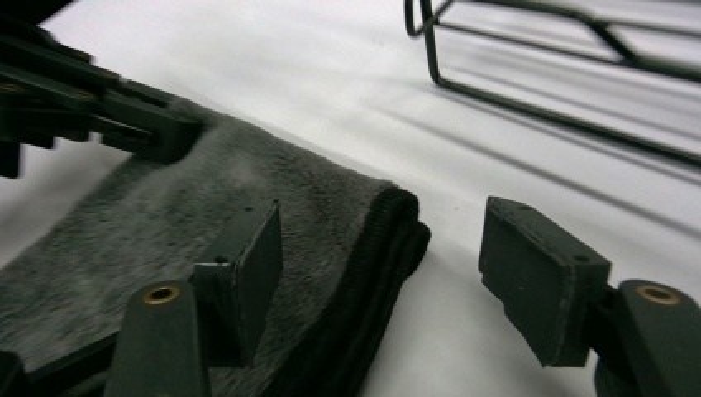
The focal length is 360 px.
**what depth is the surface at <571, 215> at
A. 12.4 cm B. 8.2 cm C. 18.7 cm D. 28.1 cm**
A

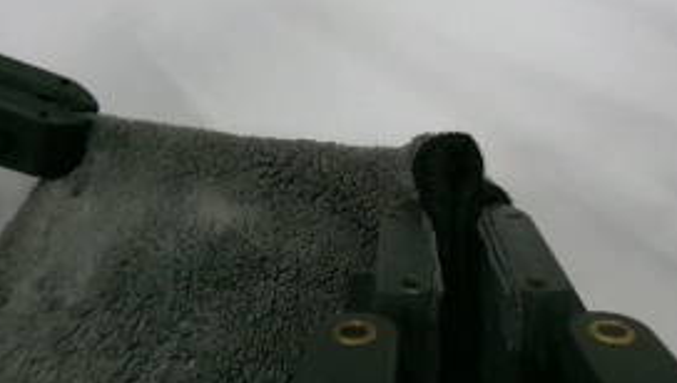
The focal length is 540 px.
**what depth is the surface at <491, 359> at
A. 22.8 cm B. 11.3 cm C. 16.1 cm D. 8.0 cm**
D

